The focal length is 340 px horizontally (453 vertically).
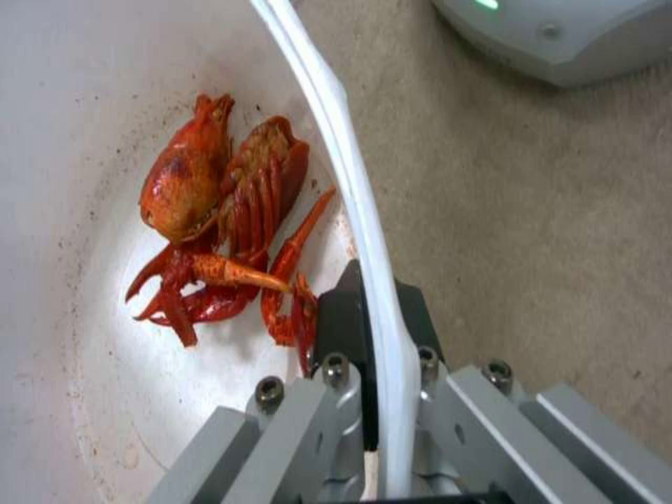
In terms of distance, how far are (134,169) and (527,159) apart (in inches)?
24.58

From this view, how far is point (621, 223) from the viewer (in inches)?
21.75

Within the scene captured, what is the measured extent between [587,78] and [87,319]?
0.686 meters

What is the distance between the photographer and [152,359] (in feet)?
0.653

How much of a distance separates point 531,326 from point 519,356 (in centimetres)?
4.6

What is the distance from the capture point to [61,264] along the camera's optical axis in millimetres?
194

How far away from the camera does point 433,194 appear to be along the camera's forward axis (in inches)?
26.83

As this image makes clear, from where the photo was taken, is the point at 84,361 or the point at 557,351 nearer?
the point at 84,361

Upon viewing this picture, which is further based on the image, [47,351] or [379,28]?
[379,28]

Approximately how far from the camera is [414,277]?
0.698m

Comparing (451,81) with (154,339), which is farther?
(451,81)

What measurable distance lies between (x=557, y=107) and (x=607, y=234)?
0.595 feet

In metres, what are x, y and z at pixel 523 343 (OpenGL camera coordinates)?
(0.337, -0.123, -0.614)

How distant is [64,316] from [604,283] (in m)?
0.705

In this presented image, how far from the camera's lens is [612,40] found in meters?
0.452

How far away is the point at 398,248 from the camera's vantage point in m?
0.713

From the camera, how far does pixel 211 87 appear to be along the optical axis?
0.590ft

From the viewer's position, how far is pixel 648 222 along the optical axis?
0.538 metres

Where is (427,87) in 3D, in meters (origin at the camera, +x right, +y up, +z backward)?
(0.183, 0.249, -0.686)

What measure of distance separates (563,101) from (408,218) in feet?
1.003

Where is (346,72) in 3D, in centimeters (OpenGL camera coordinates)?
(2.3, 30.1, -76.0)
